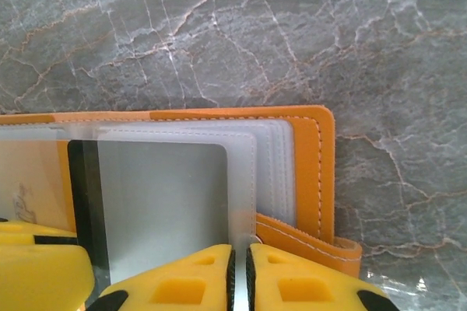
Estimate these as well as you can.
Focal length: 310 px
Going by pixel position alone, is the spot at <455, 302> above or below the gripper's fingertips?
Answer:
below
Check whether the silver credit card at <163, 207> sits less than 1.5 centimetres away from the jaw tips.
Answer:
no
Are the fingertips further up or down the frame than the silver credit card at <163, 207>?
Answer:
down
